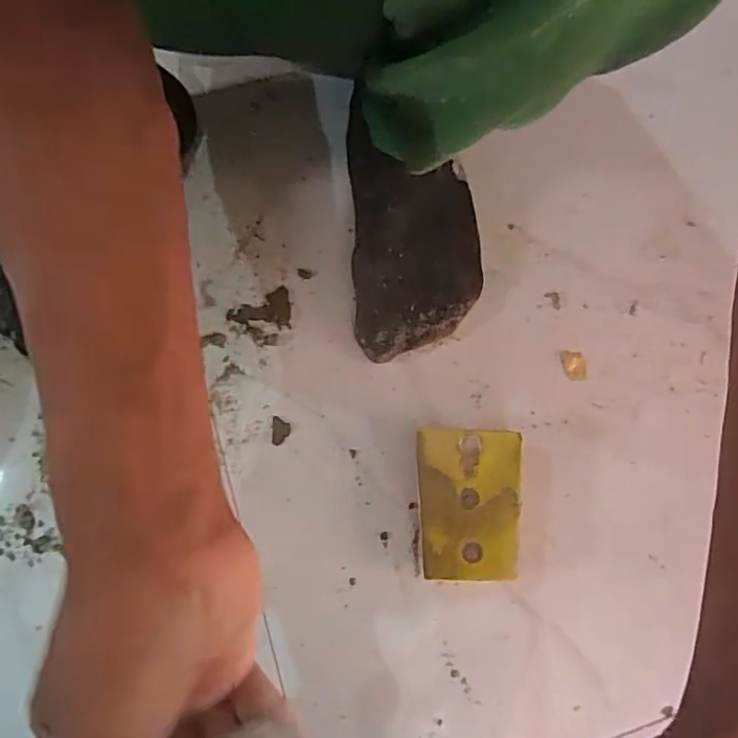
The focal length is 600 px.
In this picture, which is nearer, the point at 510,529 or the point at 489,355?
the point at 510,529

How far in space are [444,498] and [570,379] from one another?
0.476 ft

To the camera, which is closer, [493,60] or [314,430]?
[493,60]

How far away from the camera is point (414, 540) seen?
427 mm

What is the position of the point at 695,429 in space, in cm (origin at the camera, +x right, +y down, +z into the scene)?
(25.4, 4.7, 44.5)

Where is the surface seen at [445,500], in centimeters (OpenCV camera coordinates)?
(5.4, 9.1, 40.4)

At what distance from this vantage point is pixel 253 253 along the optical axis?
1.702ft

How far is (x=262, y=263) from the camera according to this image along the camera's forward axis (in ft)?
1.693

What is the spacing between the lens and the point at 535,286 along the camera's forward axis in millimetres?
493

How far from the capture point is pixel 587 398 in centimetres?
45.6

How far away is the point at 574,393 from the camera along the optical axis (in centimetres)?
45.9

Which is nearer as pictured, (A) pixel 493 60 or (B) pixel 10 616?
(A) pixel 493 60

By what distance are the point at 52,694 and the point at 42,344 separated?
0.131m

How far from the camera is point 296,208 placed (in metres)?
0.535

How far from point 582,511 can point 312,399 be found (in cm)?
22.2

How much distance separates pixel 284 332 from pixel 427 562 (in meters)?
0.215

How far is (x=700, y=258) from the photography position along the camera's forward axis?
0.493 m

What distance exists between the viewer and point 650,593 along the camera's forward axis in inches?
15.99

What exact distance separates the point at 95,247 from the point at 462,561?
281 millimetres

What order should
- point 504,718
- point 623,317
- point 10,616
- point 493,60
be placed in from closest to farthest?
point 493,60 < point 504,718 < point 10,616 < point 623,317

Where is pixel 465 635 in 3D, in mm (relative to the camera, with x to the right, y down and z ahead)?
(69, 187, 403)

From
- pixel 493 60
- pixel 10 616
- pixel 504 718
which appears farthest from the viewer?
pixel 10 616

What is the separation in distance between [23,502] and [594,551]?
1.380ft
